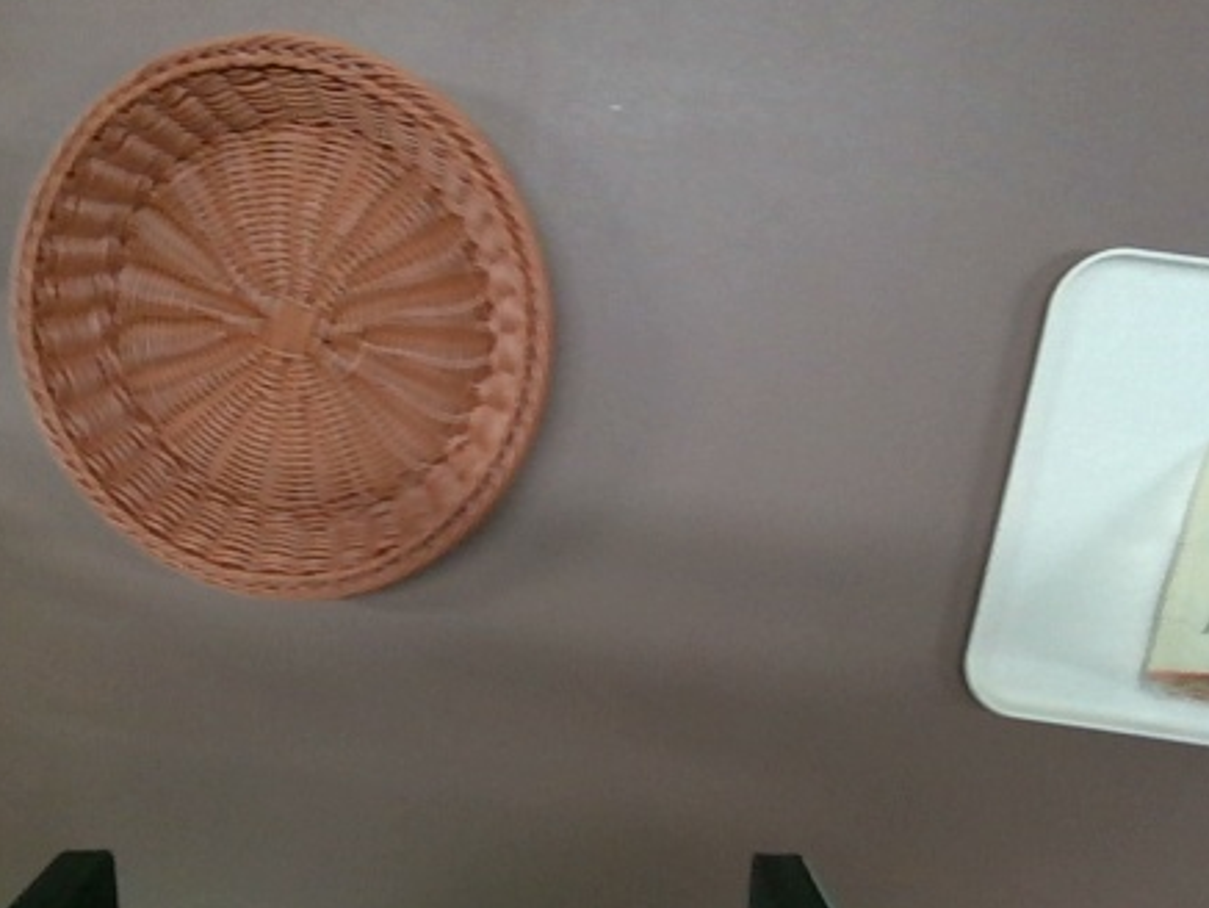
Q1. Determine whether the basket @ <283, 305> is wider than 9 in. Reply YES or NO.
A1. YES

